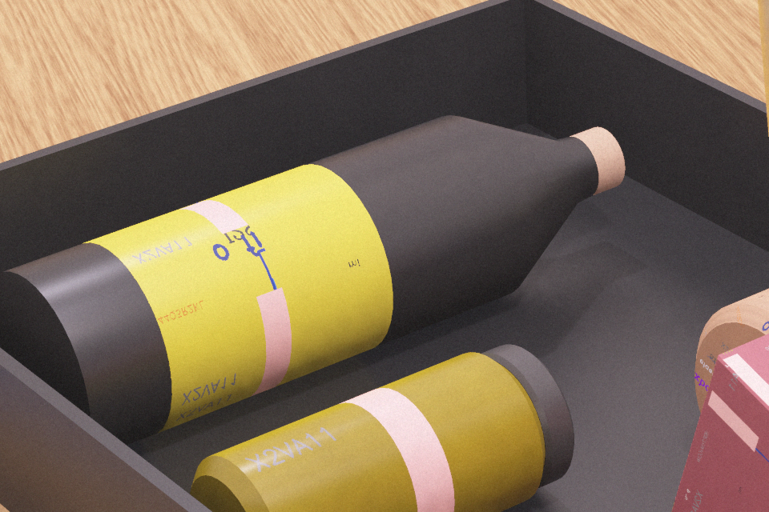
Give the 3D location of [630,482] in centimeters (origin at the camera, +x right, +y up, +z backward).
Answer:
(10.3, -9.5, -130.8)

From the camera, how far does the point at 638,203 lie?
5.025 ft

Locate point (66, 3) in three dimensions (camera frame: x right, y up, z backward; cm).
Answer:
(-18.2, 14.5, -178.7)

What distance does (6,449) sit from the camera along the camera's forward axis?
1296mm

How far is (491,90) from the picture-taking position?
159.4 cm

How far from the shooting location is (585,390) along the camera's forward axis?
137.6cm

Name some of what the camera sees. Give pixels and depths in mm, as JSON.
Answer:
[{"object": "bottle", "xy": [295, 270], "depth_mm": 1341}]

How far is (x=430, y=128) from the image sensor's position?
1.415 m

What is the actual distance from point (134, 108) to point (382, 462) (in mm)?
482

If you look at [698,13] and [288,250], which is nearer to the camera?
[288,250]

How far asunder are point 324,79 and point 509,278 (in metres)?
0.171

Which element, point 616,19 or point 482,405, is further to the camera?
point 616,19

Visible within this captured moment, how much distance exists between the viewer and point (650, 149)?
60.40 inches

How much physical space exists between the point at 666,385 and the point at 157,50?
0.461m

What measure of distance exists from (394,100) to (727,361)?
0.526m

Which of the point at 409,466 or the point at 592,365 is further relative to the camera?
the point at 592,365

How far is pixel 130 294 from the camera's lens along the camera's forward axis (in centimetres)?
130.6

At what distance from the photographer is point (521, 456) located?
125.7cm
